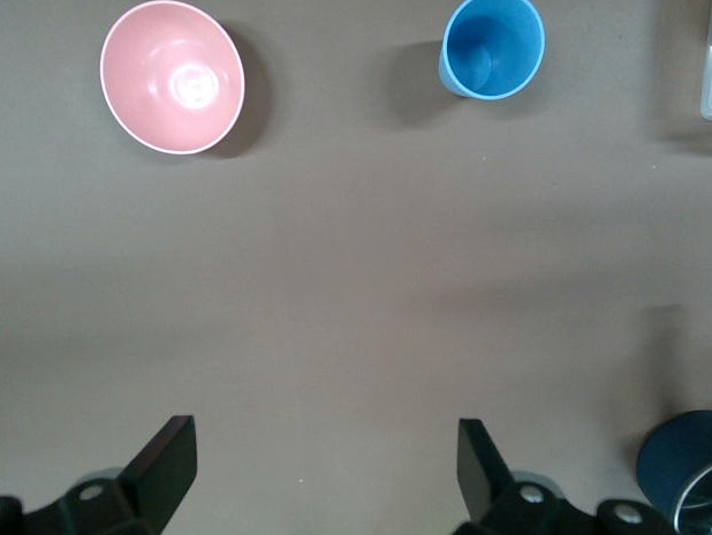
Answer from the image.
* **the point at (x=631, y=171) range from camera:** 490 millimetres
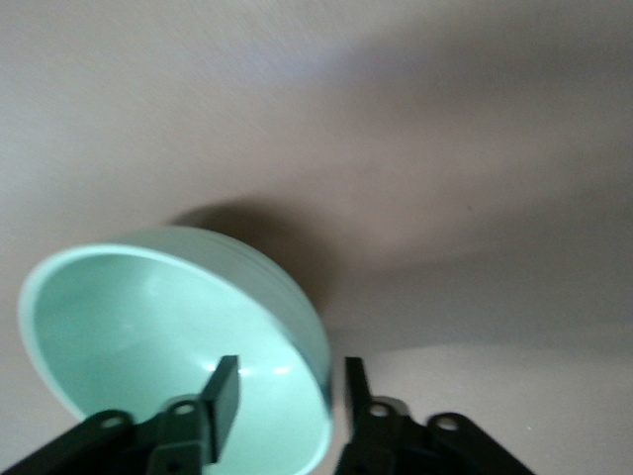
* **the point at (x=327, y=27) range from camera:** 131 millimetres
